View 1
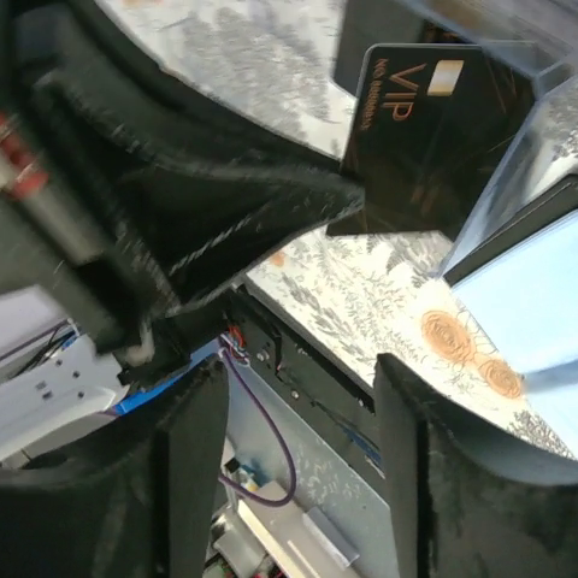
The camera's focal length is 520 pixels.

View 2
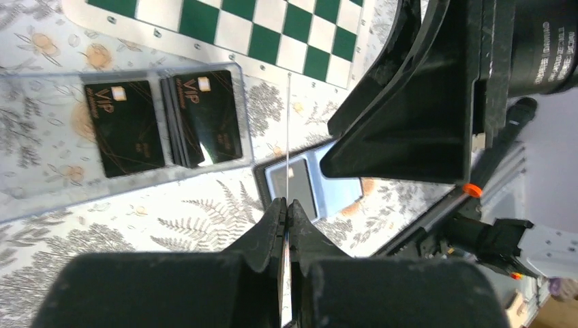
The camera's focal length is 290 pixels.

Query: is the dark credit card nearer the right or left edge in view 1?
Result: Right
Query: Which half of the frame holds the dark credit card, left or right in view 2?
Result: Left
